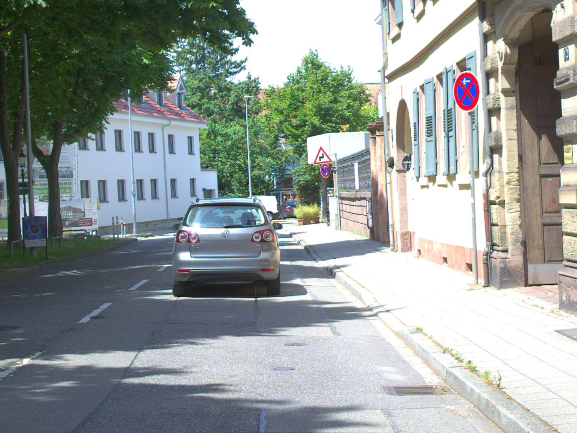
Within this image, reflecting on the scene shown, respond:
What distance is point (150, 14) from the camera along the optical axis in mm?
33230

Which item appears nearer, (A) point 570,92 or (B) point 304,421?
(B) point 304,421

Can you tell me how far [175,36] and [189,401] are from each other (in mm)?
25956

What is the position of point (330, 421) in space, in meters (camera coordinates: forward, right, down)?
(8.80, 0.30, 1.45)

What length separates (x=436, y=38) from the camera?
1000 inches

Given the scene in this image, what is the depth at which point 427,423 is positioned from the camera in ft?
28.3

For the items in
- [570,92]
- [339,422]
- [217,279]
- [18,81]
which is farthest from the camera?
[18,81]

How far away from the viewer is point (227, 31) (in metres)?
29.8

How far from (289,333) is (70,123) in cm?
3657

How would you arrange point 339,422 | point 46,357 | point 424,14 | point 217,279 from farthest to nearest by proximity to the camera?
point 424,14 → point 217,279 → point 46,357 → point 339,422

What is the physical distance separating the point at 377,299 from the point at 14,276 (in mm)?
12906

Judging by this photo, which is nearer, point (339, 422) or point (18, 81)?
point (339, 422)

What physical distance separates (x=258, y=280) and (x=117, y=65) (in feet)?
97.1

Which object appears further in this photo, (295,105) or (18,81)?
(295,105)

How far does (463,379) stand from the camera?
10.1 meters

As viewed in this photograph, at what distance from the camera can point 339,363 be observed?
1197cm

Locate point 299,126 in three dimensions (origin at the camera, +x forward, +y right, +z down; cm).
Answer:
(7219, 63, -522)

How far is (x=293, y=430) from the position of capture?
8349 mm

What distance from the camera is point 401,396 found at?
1016 centimetres

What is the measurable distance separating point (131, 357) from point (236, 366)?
1416mm

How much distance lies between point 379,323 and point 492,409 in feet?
23.7

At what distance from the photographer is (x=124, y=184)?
2749 inches

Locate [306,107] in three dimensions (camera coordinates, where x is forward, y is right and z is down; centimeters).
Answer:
(7300, 108, -639)
